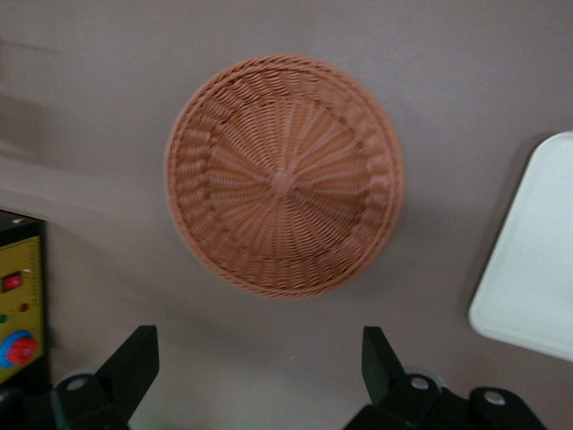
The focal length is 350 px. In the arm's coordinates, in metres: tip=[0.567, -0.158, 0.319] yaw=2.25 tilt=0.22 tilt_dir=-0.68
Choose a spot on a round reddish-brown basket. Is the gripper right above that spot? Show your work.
Round reddish-brown basket: pixel (285, 165)
Spot straight below the gripper: (328, 211)
Offset right in the picture ≈ -0.057 m
Offset up in the picture ≈ 0.059 m
Picture right, in the arm's axes = (cos(yaw), sin(yaw)) = (cos(2.25), sin(2.25)) = (-0.628, 0.778)
Picture up, in the arm's axes = (-sin(yaw), cos(yaw)) = (-0.778, -0.628)
Move = offset right · picture right + offset up · picture up = -0.057 · (-0.628, 0.778) + 0.059 · (-0.778, -0.628) = (-0.010, -0.081) m
Target = tip + move = (0.567, -0.158) + (-0.010, -0.081) = (0.557, -0.239) m
Distance to move = √((-0.010)² + (-0.081)²) = 0.082 m
Lined up (within 0.02 m)? 0.082 ≥ 0.02, so no
